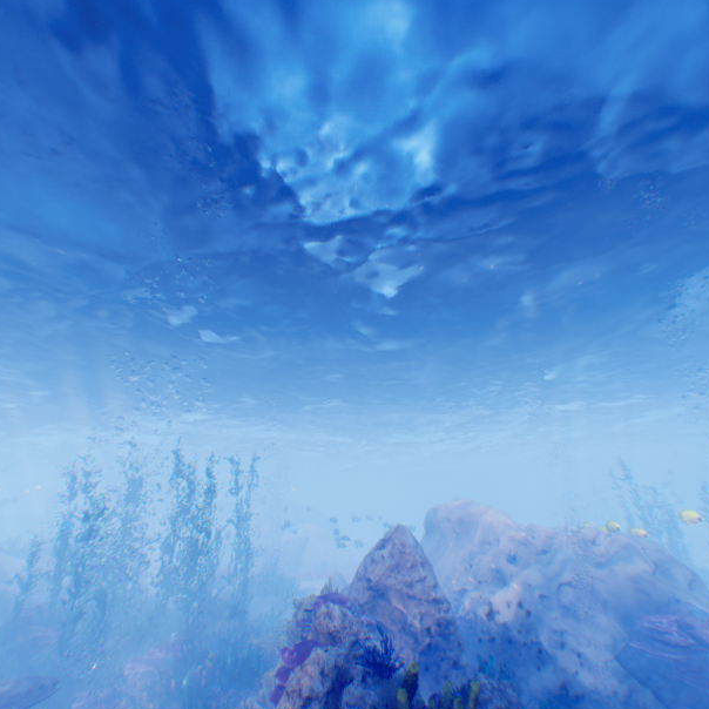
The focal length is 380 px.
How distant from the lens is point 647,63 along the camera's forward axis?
279 inches

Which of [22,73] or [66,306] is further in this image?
[66,306]

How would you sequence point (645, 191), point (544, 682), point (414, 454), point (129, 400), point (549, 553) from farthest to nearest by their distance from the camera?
point (414, 454), point (129, 400), point (549, 553), point (544, 682), point (645, 191)

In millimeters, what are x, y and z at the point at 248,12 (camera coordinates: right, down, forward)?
(-1707, -5477, 6059)

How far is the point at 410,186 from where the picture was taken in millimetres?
9470

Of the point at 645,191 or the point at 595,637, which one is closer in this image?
the point at 645,191

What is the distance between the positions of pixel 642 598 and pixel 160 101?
61.1 ft

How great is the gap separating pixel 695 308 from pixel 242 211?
61.2ft

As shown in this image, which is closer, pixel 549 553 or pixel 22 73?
pixel 22 73

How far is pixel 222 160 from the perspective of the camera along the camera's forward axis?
8540 millimetres

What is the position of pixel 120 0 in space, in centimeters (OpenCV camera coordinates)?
(-364, -549, 584)

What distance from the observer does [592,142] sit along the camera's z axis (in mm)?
8557

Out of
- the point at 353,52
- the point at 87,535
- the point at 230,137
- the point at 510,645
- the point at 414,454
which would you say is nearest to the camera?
the point at 353,52

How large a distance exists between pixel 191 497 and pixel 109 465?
176 ft

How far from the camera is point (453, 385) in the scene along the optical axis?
25.4 meters

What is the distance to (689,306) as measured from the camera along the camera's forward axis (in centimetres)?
1613

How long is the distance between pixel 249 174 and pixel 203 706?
13.4m

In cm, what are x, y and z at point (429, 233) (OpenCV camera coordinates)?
(218, -356, 1112)

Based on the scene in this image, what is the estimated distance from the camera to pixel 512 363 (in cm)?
2177

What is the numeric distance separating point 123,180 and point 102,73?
2525mm

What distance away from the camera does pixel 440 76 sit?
7.11 metres

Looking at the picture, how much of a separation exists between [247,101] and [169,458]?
56163 mm

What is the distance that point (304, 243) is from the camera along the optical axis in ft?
37.1
